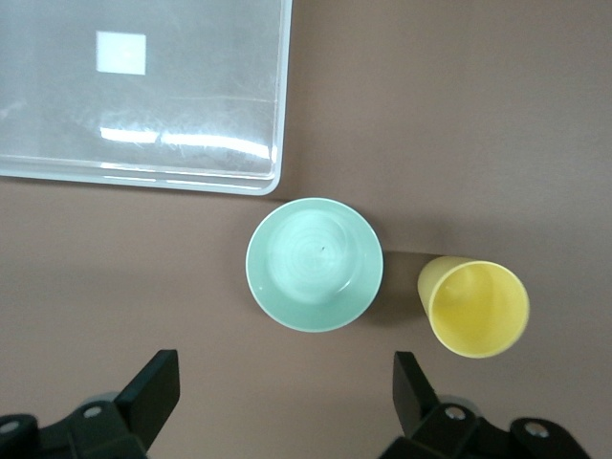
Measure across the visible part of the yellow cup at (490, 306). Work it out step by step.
True size ≈ 7.9 cm
Edge pixels: (424, 306), (528, 306)
Size in the image = 528 - 424 = 104 px
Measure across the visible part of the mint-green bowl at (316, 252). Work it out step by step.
True size ≈ 12.2 cm
Edge pixels: (246, 264), (382, 264)
Size in the image = 382 - 246 = 136 px
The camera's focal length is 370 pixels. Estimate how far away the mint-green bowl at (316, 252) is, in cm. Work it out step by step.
Depth = focal length * true size / size in the image = 370 * 12.2 / 136 = 33.2 cm
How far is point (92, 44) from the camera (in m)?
0.341
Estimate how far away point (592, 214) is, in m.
0.357
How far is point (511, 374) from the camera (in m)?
0.378
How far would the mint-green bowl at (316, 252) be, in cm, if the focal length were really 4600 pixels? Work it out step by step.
Depth = focal length * true size / size in the image = 4600 * 12.2 / 136 = 412.6 cm
